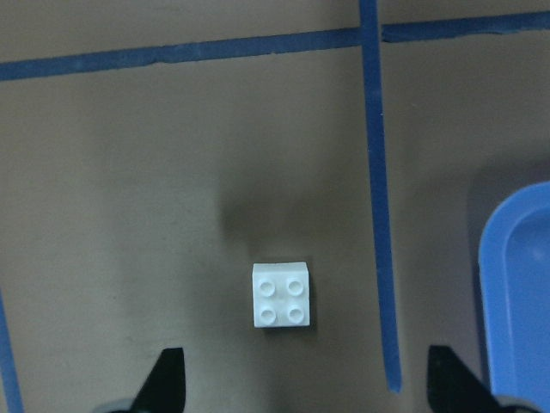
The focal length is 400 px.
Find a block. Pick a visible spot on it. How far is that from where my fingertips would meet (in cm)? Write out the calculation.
Where the fingertips would meet: pixel (308, 351), depth ≈ 16.0 cm
Block: pixel (282, 294), depth ≈ 22.8 cm
Ahead = object depth - fingertip depth = 22.8 - 16.0 = 6.8 cm
Right of the fingertips ≈ -1.0 cm
Down from the fingertips ≈ -0.8 cm
Distance = √(ahead² + right² + down²) = √(6.8² + (-1.0)² + (-0.8)²) = 6.9 cm
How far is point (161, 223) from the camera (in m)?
0.235
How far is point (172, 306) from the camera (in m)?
0.242
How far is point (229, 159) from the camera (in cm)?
23.0
